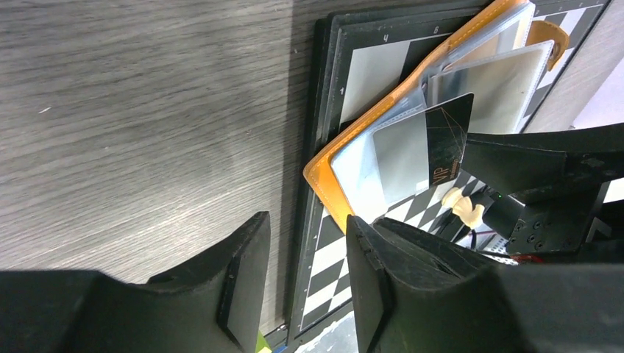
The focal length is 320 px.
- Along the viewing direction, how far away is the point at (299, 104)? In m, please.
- 0.160 metres.
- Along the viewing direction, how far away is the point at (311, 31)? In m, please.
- 0.138 metres.
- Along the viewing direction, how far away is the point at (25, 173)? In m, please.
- 0.105 metres.
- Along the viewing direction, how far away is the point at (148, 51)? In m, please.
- 0.105 metres.
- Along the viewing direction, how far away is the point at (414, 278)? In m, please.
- 0.070 metres.
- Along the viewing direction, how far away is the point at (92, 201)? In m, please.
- 0.125 metres.
